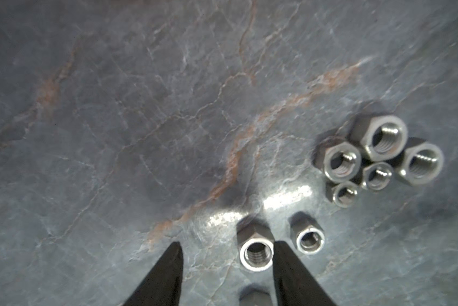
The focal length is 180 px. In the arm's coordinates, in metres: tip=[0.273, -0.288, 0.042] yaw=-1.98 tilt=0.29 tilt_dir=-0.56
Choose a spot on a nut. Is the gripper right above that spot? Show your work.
Nut: at (255, 254)
Where the gripper would land: (224, 220)
Gap right in the picture ≈ 0.021 m
Gap up in the picture ≈ -0.023 m
Picture right, in the arm's axes = (cos(yaw), sin(yaw)) = (cos(-1.98), sin(-1.98)) = (-0.398, -0.917)
Picture up, in the arm's axes = (-sin(yaw), cos(yaw)) = (0.917, -0.398)
Move = gap right · picture right + gap up · picture up = 0.021 · (-0.398, -0.917) + (-0.023) · (0.917, -0.398) = (-0.029, -0.010) m
Goal = tip + move = (0.273, -0.288) + (-0.029, -0.010) = (0.244, -0.298) m
Length of the move = √((-0.029)² + (-0.010)²) = 0.031 m
Lined up (within 0.02 m)? 0.031 ≥ 0.02, so no
